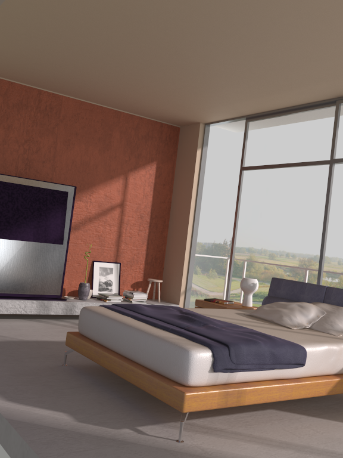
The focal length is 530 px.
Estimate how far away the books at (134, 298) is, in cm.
800.3
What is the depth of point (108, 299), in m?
7.760
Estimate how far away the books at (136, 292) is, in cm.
801.0
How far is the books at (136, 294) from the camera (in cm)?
800.4
